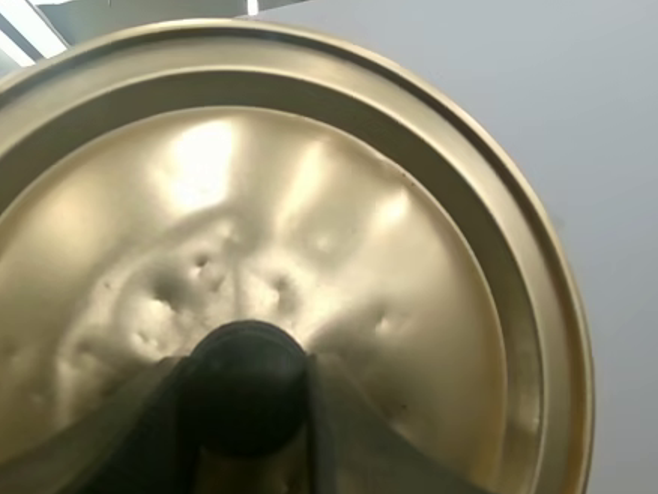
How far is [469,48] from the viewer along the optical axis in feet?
1.327

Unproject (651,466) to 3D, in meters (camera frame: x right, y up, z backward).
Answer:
(0.228, -0.156, -0.419)

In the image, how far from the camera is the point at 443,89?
40.2 centimetres

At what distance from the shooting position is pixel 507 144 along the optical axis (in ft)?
1.327

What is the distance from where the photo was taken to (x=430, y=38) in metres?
0.402

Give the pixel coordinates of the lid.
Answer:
(200,222)

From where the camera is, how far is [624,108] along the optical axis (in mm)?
414

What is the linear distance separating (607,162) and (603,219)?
0.040 meters

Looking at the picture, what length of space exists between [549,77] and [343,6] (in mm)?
152

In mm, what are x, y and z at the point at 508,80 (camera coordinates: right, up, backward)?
(125, 116, -407)

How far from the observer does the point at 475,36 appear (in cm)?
40.5

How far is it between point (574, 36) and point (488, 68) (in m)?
0.067

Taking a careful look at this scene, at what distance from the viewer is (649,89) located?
1.365ft

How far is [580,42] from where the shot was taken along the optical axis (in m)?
0.412
